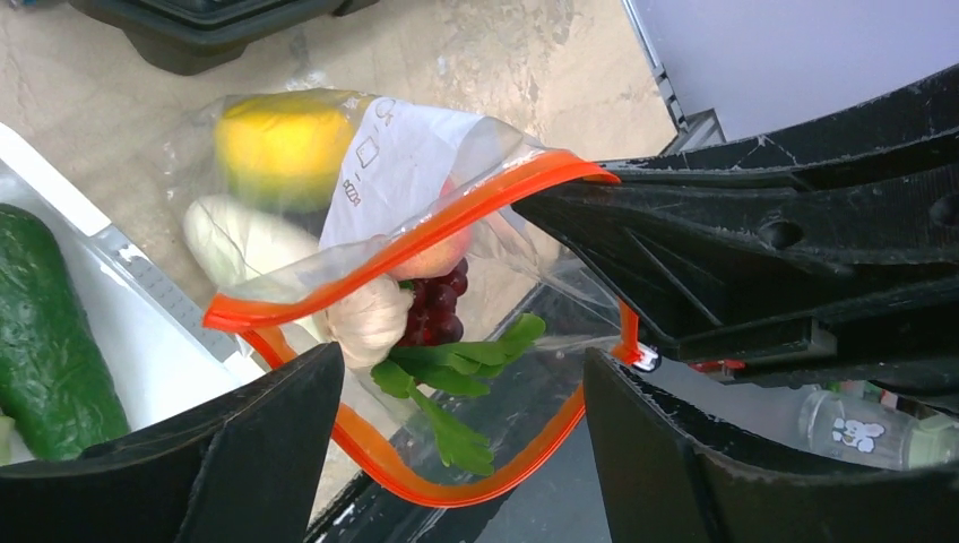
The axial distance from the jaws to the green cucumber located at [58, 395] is 1.3 inches.
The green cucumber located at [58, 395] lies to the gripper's left.
